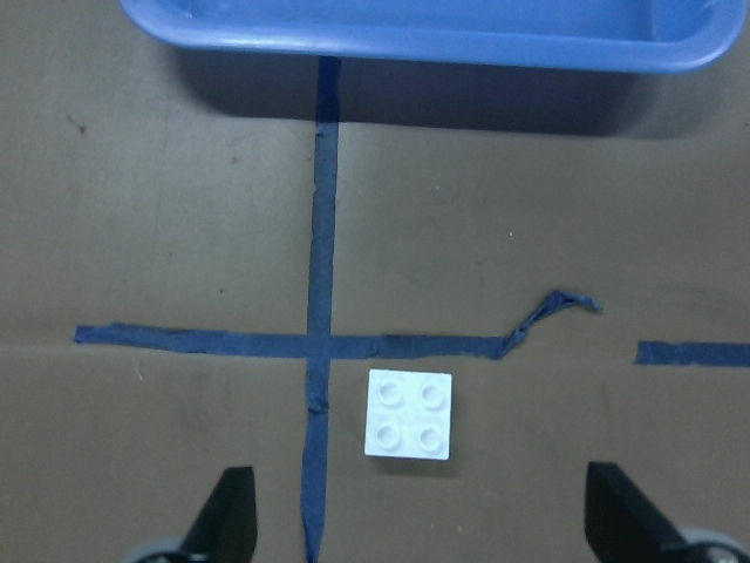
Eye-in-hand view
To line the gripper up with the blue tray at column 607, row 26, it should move 9.6 cm to the right and 16.9 cm up.
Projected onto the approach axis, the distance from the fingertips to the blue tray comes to 11.0 cm.
